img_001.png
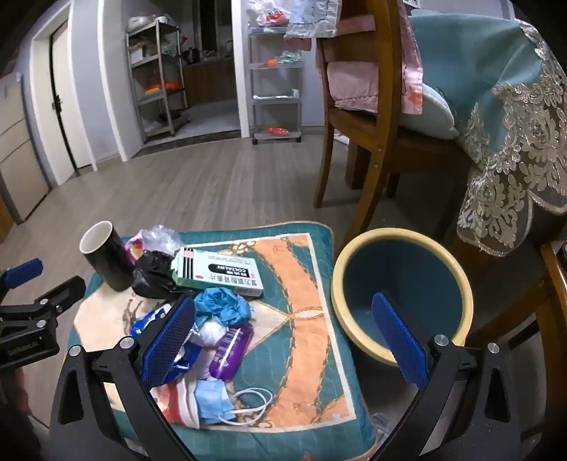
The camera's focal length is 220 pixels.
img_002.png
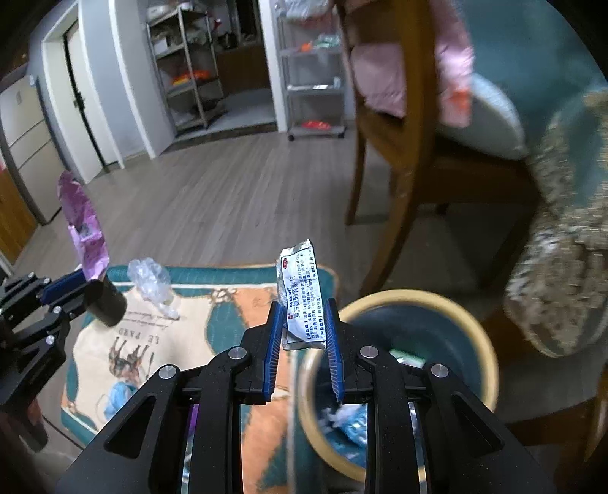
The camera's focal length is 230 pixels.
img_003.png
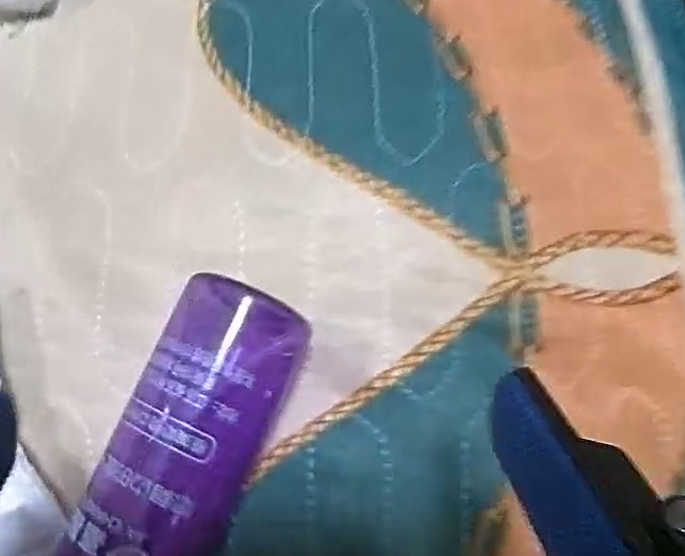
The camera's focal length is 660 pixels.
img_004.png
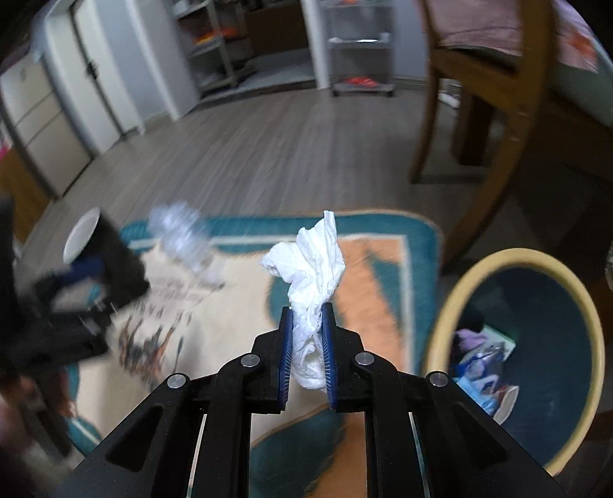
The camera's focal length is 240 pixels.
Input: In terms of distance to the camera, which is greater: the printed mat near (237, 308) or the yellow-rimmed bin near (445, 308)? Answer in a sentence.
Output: Of the printed mat near (237, 308) and the yellow-rimmed bin near (445, 308), the one sitting further away is the printed mat.
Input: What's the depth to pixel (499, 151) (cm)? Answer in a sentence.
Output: In this image, the depth of pixel (499, 151) is roughly 23.9 centimetres.
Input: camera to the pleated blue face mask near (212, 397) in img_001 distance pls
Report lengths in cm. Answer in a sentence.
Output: The estimated depth of the pleated blue face mask near (212, 397) in img_001 from the camera is 18.4 centimetres.
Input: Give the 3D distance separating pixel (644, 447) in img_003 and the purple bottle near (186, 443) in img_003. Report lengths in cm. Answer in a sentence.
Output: A string stretched from pixel (644, 447) in img_003 to the purple bottle near (186, 443) in img_003 would measure 11.4 centimetres.
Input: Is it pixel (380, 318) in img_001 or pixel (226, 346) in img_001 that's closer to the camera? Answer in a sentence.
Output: Between pixel (226, 346) in img_001 and pixel (380, 318) in img_001, the nearer to the camera turns out to be pixel (380, 318) in img_001.
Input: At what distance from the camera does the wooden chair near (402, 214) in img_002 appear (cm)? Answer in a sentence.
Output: The photo places the wooden chair near (402, 214) in img_002 at a depth of 34.2 centimetres.
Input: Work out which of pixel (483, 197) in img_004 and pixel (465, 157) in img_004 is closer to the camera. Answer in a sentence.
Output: Of pixel (465, 157) in img_004 and pixel (483, 197) in img_004, the one nearer the lens is pixel (483, 197) in img_004.
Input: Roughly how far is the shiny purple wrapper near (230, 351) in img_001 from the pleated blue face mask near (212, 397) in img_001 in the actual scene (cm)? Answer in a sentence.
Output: The segment joining the shiny purple wrapper near (230, 351) in img_001 and the pleated blue face mask near (212, 397) in img_001 has a length of 6.6 centimetres.
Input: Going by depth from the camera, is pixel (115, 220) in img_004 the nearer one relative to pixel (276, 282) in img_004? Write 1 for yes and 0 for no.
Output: 0
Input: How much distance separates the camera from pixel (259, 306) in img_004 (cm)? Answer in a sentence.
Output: The distance between the lens and pixel (259, 306) in img_004 is 24.6 centimetres.
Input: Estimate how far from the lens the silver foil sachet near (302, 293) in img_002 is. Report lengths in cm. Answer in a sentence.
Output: The silver foil sachet near (302, 293) in img_002 is at a depth of 12.8 centimetres.
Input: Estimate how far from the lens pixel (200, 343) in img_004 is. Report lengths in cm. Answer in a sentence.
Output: The scene depth at pixel (200, 343) in img_004 is 23.1 centimetres.
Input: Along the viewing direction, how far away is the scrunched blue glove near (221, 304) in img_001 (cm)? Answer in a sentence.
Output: From the lens, the scrunched blue glove near (221, 304) in img_001 is about 26.6 centimetres away.
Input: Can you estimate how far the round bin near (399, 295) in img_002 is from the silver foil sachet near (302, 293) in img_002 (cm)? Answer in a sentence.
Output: The segment joining the silver foil sachet near (302, 293) in img_002 and the round bin near (399, 295) in img_002 has a length of 21.8 centimetres.
